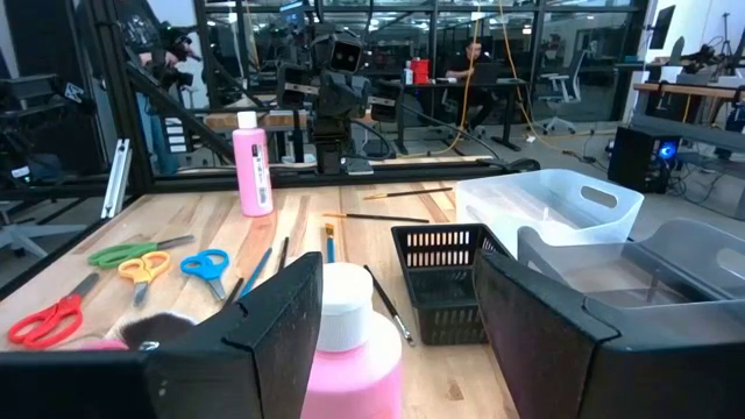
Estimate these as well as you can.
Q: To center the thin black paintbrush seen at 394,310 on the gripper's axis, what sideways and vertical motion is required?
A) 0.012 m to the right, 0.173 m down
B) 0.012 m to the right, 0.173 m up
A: A
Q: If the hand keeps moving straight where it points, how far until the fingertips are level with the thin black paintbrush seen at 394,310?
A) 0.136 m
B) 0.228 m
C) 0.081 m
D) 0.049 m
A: B
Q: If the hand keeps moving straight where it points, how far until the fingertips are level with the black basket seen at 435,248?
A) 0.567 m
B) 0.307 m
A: B
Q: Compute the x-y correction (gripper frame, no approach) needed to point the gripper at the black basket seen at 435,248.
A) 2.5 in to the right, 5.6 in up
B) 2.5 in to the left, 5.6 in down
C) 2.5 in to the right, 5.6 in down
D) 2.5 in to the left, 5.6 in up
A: C
